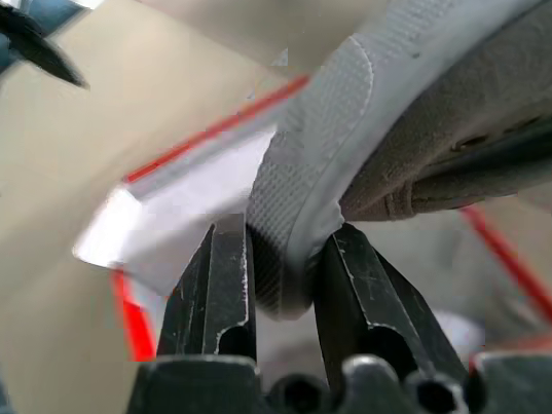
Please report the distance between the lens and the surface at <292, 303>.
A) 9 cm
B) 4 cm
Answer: A) 9 cm
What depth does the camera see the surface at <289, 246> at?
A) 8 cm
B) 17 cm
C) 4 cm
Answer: A) 8 cm
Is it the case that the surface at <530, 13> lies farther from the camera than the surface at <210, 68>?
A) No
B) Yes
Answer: A) No
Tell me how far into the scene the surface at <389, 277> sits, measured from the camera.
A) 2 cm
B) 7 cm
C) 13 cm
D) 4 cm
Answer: B) 7 cm
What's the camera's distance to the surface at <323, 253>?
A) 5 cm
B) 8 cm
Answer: B) 8 cm
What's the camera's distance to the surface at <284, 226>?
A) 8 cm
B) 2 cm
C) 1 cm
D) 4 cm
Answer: A) 8 cm
